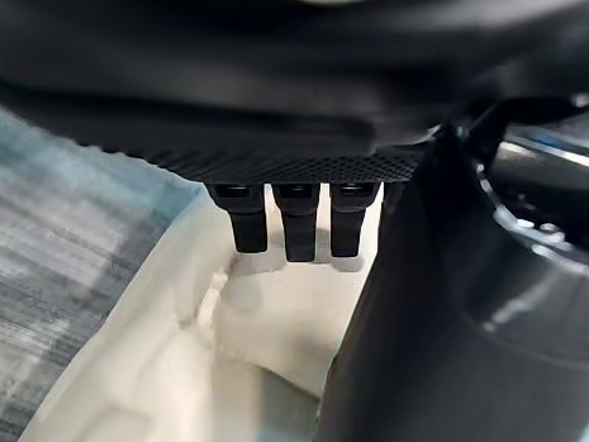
Q1. Depth comparison between point (481, 438) and point (28, 337): which is farther?
A1. point (28, 337)

Q2. Depth to point (6, 361), please. A rough figure will do.
A2. approximately 0.59 m

Q3. From the camera, how far is point (58, 300)? A rough figure will do.
A3. approximately 0.62 m

Q4. Let me know whether point (52, 356) is farther from the camera than 0.25 m. Reply YES or NO.
A4. YES

